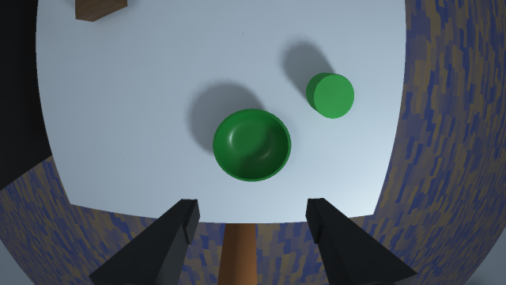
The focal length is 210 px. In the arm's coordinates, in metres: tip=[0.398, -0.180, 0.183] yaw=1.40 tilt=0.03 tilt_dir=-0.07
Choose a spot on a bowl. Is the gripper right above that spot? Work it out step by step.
Bowl: pixel (251, 145)
Spot straight below the gripper: (251, 136)
Offset right in the image ≈ 0.000 m
Offset up in the image ≈ -0.010 m
Image right, in the arm's axes = (cos(yaw), sin(yaw)) = (cos(1.40), sin(1.40)) = (0.170, 0.985)
Image up, in the arm's axes = (-sin(yaw), cos(yaw)) = (-0.985, 0.170)
Move = offset right × image right + offset up × image up = 0.000 × (0.170, 0.985) + (-0.010) × (-0.985, 0.170) = (0.010, -0.002) m
Goal = tip + move = (0.398, -0.180) + (0.010, -0.002) = (0.408, -0.182) m
Length of the move = √(0.010² + (-0.002)²) = 0.010 m
Lined up (within 0.02 m)? 0.010 < 0.02, so yes
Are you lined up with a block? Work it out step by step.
Block: pixel (96, 9)
Spot straight below the gripper: (251, 136)
Offset right in the image ≈ -0.166 m
Offset up in the image ≈ 0.158 m
Image right, in the arm's axes = (cos(yaw), sin(yaw)) = (cos(1.40), sin(1.40)) = (0.170, 0.985)
Image up, in the arm's axes = (-sin(yaw), cos(yaw)) = (-0.985, 0.170)
Move = offset right × image right + offset up × image up = -0.166 × (0.170, 0.985) + 0.158 × (-0.985, 0.170) = (-0.184, -0.137) m
Goal = tip + move = (0.398, -0.180) + (-0.184, -0.137) = (0.214, -0.317) m
Length of the move = √((-0.184)² + (-0.137)²) = 0.229 m
Lined up (within 0.02 m)? 0.229 ≥ 0.02, so no
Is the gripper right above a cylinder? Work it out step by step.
Cylinder: pixel (330, 94)
Spot straight below the gripper: (251, 136)
Offset right in the image ≈ 0.076 m
Offset up in the image ≈ 0.052 m
Image right, in the arm's axes = (cos(yaw), sin(yaw)) = (cos(1.40), sin(1.40)) = (0.170, 0.985)
Image up, in the arm's axes = (-sin(yaw), cos(yaw)) = (-0.985, 0.170)
Move = offset right × image right + offset up × image up = 0.076 × (0.170, 0.985) + 0.052 × (-0.985, 0.170) = (-0.038, 0.084) m
Goal = tip + move = (0.398, -0.180) + (-0.038, 0.084) = (0.360, -0.096) m
Length of the move = √((-0.038)² + 0.084²) = 0.092 m
Lined up (within 0.02 m)? 0.092 ≥ 0.02, so no
